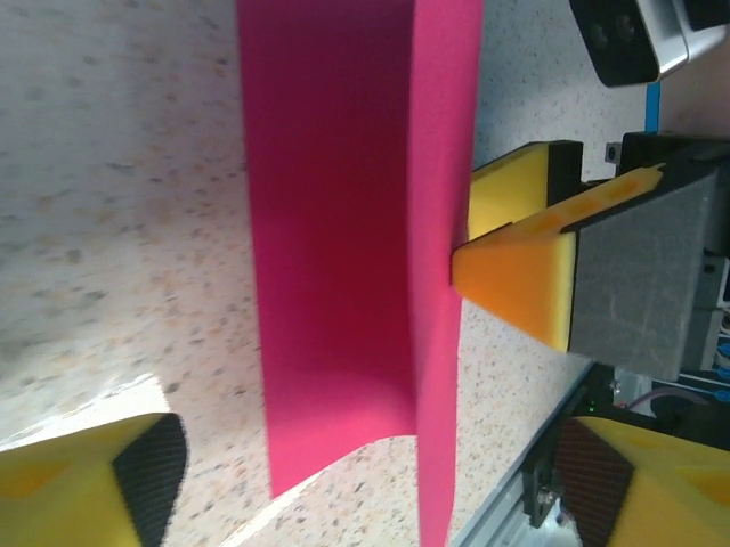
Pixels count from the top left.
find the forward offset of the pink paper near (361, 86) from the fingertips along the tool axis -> 96 millimetres.
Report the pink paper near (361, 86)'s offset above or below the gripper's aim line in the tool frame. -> Up by 61 millimetres.
